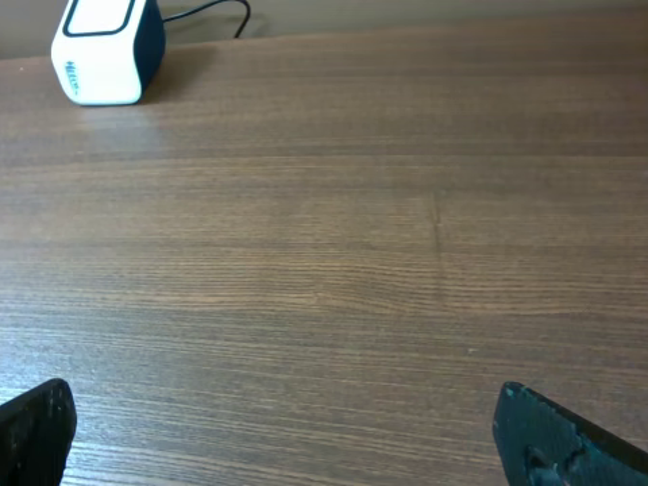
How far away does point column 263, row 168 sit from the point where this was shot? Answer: It's 13.9 inches away.
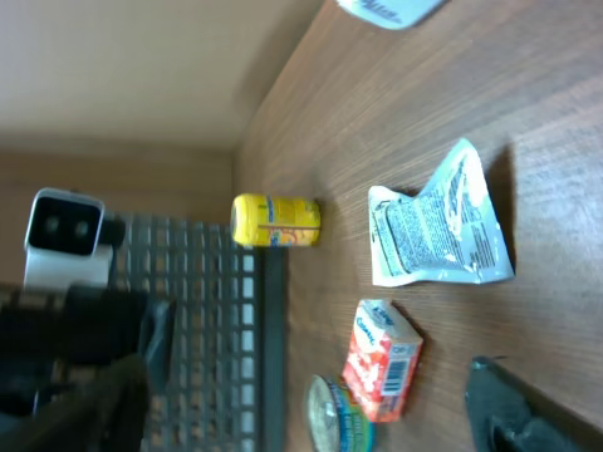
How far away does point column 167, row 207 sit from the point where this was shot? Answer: It's 38.7 inches away.
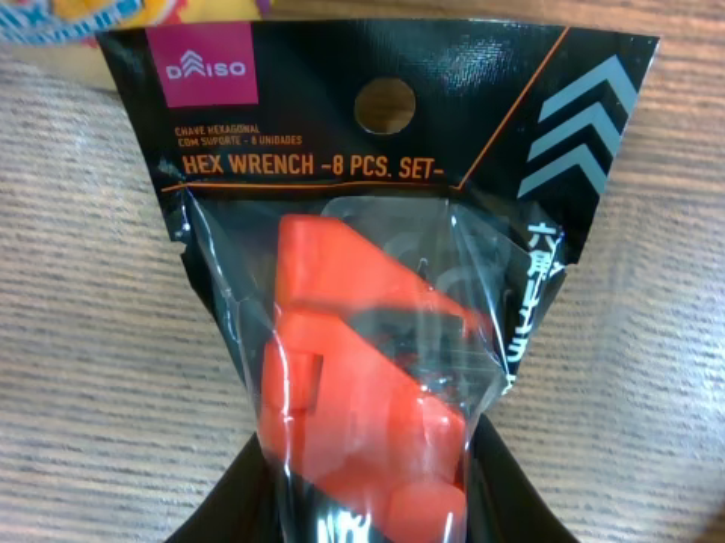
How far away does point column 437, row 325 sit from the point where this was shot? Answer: It's 3.0 inches away.
